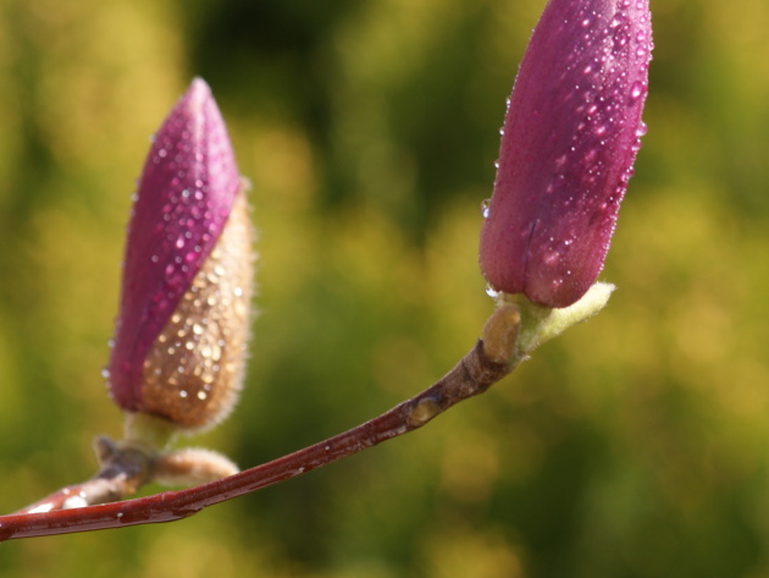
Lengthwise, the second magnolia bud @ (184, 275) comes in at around 0.05 meters.
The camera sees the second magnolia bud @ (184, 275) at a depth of 0.26 meters.
